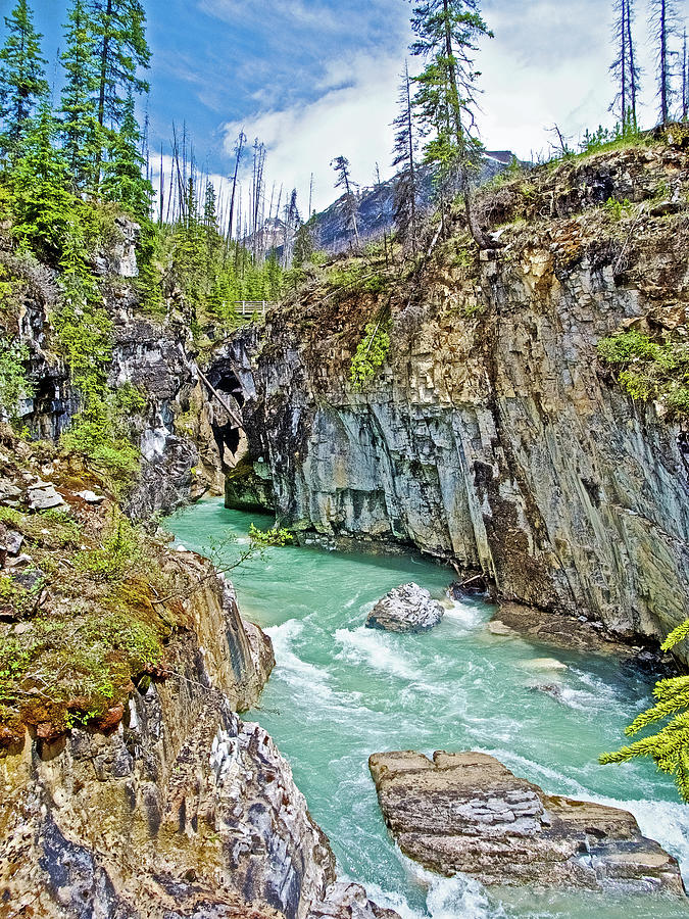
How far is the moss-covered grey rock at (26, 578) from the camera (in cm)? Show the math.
Edge pixels: (11, 576), (44, 576)
Real size ≈ 33.0 cm
Size in the image = 44 - 11 = 33 px
Focal length ≈ 490 px
Depth = focal length × real size / size in the image = 490 × 33.0 / 33 = 490.0 cm
